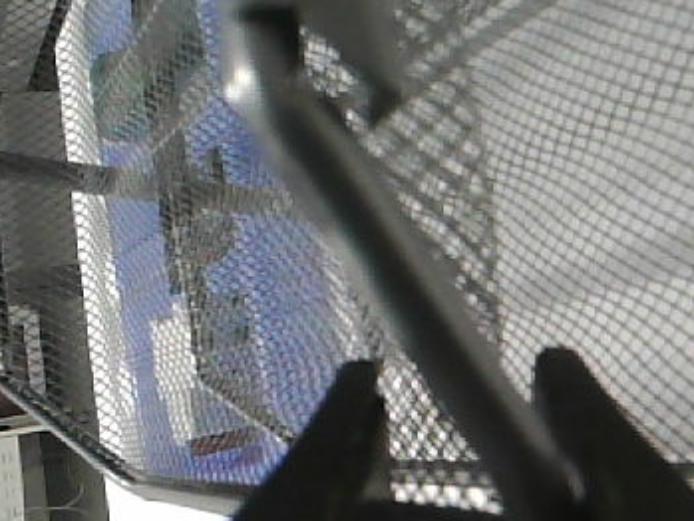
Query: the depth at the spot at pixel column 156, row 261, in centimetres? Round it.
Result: around 30 cm
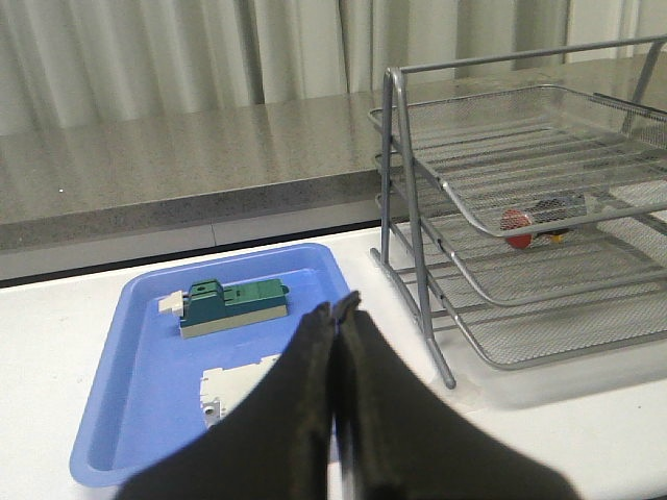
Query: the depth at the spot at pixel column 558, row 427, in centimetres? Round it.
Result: around 41 cm
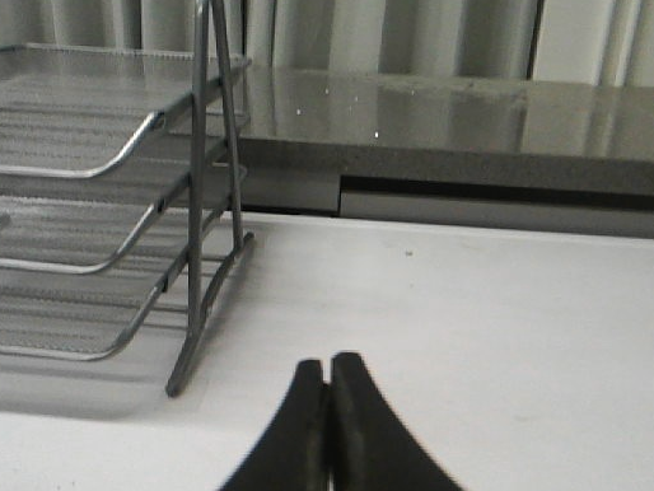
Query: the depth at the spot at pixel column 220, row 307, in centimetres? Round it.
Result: around 56 cm
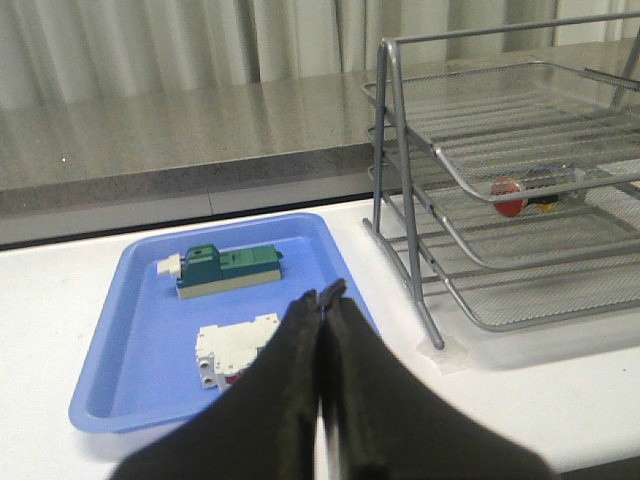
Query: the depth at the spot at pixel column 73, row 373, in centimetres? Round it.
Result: around 47 cm
